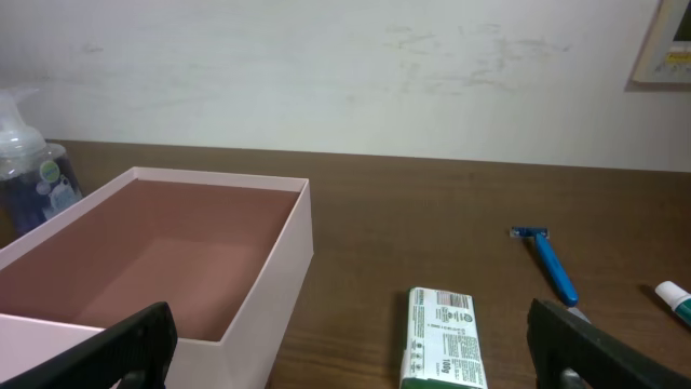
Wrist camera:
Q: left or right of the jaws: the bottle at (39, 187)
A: left
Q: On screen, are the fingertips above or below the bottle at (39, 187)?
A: below
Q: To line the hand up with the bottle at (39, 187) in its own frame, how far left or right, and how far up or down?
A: 32.8cm left, 7.8cm down
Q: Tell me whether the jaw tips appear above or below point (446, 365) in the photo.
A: above
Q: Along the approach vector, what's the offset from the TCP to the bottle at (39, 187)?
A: 26.8cm
